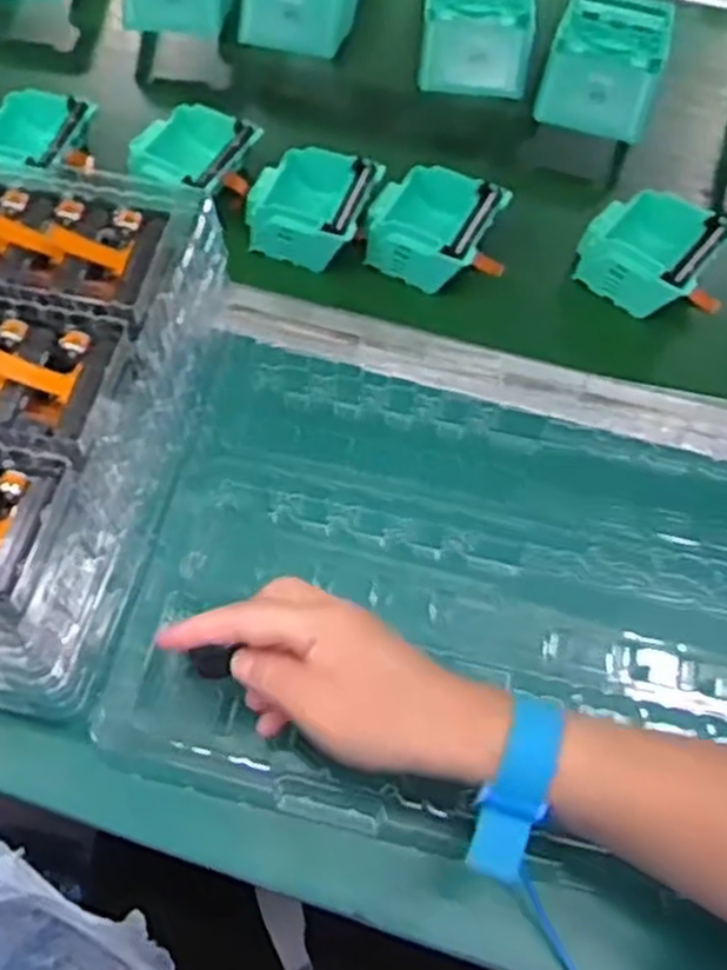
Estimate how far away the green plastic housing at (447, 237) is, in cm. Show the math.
Endpoints: (455, 171), (405, 284)
Actual size: about 8.4 cm
Size in pixels = sqrt((455 - 405)^2 + (284 - 171)^2) = 124 px
Focal length: about 920 px
Distance = focal length * actual size / size in pixels = 920 * 8.4 / 124 = 62.3 cm
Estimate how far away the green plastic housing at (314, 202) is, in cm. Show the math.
Endpoints: (326, 149), (288, 263)
Actual size: about 8.2 cm
Size in pixels = sqrt((326 - 288)^2 + (263 - 149)^2) = 120 px
Distance = focal length * actual size / size in pixels = 920 * 8.2 / 120 = 62.9 cm
